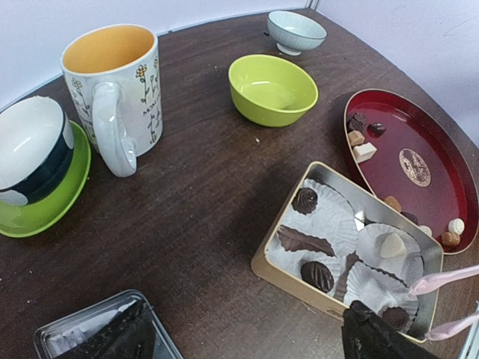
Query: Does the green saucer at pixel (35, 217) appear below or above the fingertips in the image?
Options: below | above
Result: above
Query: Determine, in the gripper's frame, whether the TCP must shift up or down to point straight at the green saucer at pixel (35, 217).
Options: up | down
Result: down
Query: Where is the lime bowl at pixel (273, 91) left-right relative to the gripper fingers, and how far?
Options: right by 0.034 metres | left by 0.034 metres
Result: right by 0.034 metres
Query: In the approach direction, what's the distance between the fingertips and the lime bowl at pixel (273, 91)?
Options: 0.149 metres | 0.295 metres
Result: 0.295 metres
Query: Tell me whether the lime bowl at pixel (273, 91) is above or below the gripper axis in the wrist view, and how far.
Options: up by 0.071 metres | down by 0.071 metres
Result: up by 0.071 metres
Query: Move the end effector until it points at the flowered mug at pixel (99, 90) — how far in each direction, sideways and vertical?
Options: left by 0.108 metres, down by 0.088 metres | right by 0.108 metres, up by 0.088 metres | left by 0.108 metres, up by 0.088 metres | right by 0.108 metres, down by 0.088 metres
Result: left by 0.108 metres, up by 0.088 metres
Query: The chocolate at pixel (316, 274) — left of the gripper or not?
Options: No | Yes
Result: No
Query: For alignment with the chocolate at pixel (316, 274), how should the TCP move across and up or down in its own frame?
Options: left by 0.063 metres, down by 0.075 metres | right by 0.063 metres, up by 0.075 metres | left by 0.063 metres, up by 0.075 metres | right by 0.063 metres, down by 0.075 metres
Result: right by 0.063 metres, down by 0.075 metres
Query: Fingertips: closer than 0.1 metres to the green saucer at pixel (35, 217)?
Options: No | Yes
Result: No
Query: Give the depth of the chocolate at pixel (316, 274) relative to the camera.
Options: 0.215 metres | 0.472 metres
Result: 0.215 metres
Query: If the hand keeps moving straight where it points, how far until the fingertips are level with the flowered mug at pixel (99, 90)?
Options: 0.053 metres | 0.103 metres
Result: 0.103 metres
